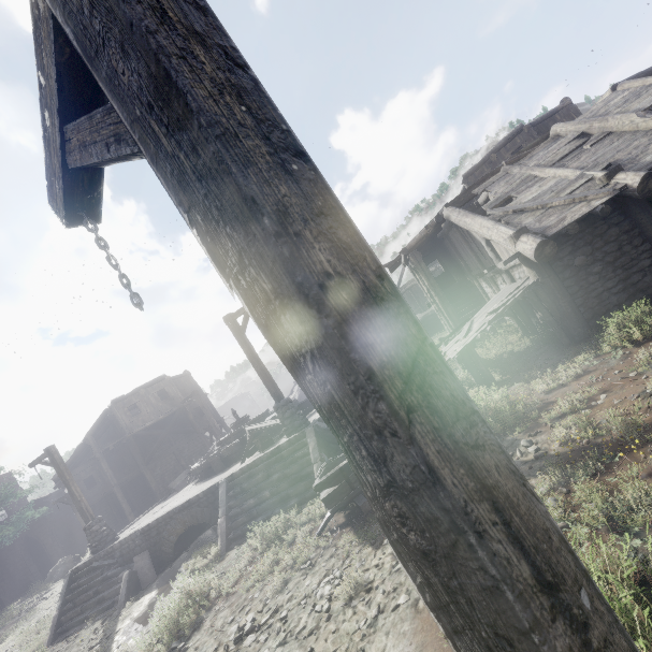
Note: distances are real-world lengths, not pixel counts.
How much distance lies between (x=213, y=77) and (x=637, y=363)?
7981 millimetres

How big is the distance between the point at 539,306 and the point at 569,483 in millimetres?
5823

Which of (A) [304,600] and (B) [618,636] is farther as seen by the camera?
(A) [304,600]

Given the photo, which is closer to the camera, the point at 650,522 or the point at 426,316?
the point at 650,522

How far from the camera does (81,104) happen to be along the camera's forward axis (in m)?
1.48

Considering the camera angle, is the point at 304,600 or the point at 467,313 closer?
the point at 304,600

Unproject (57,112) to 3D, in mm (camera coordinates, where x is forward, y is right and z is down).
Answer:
(1464, -1115, -886)

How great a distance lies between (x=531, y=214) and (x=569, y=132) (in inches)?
195

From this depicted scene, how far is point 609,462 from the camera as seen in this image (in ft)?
14.2

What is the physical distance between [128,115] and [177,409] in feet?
103

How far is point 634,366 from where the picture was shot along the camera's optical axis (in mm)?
6056

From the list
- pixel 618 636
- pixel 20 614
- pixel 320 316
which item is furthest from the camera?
pixel 20 614

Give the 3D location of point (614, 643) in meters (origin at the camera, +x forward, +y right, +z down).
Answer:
(0.80, 0.69, 0.76)

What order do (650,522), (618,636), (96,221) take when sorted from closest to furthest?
(618,636), (96,221), (650,522)

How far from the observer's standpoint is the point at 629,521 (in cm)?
335

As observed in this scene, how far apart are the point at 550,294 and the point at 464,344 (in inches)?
97.5

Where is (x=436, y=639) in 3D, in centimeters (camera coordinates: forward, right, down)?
(353, 116, 329)

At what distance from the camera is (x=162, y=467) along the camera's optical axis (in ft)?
94.5

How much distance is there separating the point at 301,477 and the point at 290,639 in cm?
518

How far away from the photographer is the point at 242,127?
2.81 ft

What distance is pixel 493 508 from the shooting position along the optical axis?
769mm

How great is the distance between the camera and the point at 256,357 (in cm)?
1204

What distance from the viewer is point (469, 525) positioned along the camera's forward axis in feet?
2.34
